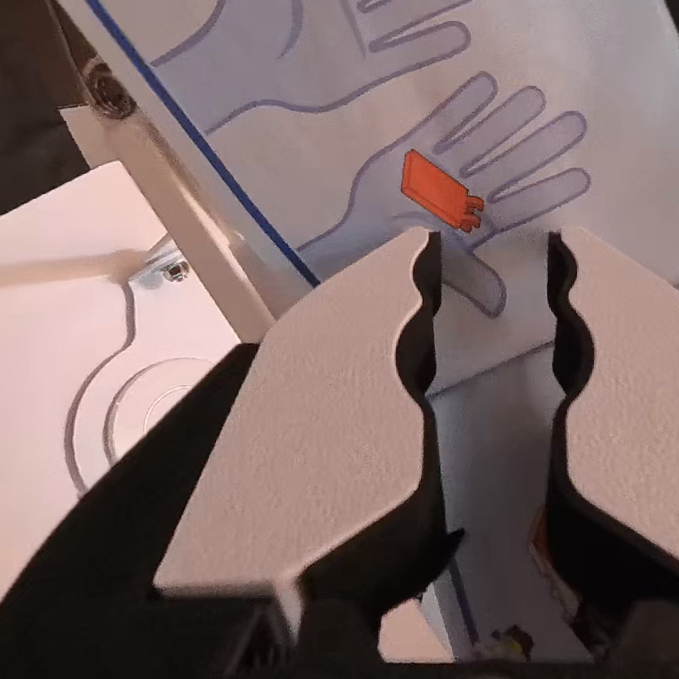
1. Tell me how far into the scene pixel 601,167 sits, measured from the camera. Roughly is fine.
approximately 12 cm
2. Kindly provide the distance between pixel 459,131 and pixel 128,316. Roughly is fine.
approximately 22 cm
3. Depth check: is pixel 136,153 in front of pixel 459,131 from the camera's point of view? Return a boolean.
false
